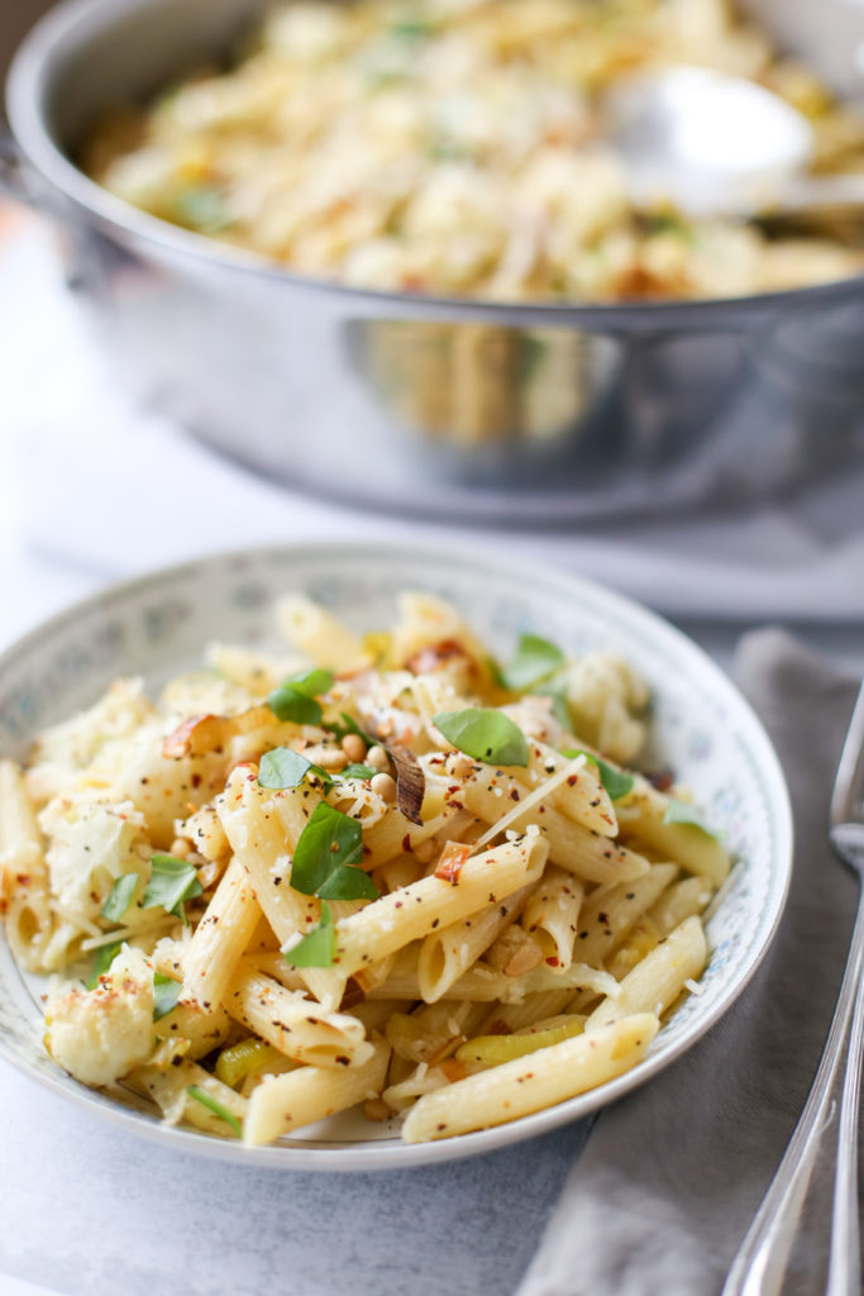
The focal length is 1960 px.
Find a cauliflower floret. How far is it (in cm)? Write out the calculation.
Location: (105, 1023)
Edges: (70, 1073), (147, 959)
Span in the image = √((147 − 70)² + (1073 − 959)²) = 138 px
Real span ≈ 2.5 cm
Depth = focal length × real span ÷ span in the image = 1960 × 2.5 ÷ 138 = 35.5 cm
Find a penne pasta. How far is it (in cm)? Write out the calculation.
Location: (530, 1082)
Edges: (402, 1132), (657, 1025)
Span in the image = √((657 − 402)² + (1132 − 1025)²) = 277 px
Real span ≈ 5.1 cm
Depth = focal length × real span ÷ span in the image = 1960 × 5.1 ÷ 277 = 36.1 cm
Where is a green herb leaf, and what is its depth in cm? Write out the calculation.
Location: (485, 735)
Edges: (433, 716), (528, 752)
Span in the image = √((528 − 433)² + (752 − 716)²) = 102 px
Real span ≈ 2.0 cm
Depth = focal length × real span ÷ span in the image = 1960 × 2.0 ÷ 102 = 38.4 cm
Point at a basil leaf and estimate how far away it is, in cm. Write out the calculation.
Location: (327, 851)
Edges: (308, 895), (340, 811)
Span in the image = √((340 − 308)² + (895 − 811)²) = 90 px
Real span ≈ 1.7 cm
Depth = focal length × real span ÷ span in the image = 1960 × 1.7 ÷ 90 = 37.0 cm
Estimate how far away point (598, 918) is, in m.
0.404
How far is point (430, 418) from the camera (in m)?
0.529
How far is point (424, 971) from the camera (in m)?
0.378
